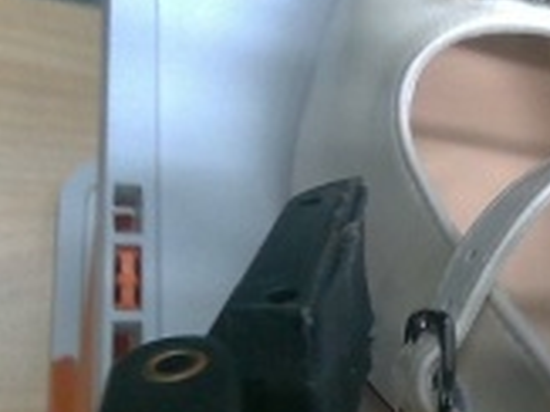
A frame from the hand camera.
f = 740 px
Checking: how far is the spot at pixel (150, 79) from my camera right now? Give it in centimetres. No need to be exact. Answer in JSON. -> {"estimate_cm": 16}
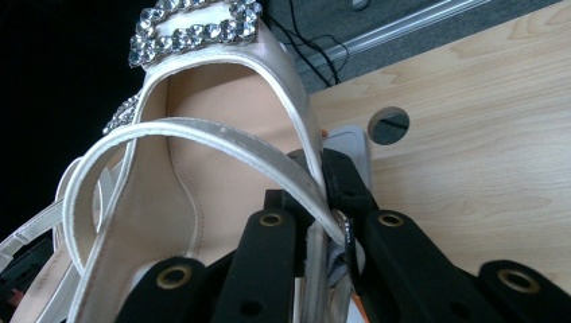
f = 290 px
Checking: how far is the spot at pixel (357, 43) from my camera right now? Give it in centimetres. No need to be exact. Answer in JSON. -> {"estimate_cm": 123}
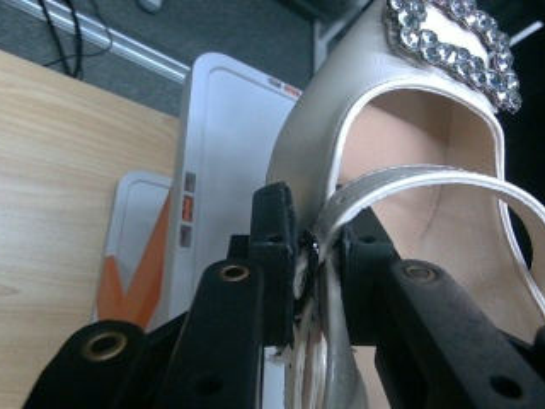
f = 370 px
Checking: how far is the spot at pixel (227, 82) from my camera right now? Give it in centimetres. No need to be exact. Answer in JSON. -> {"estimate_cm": 21}
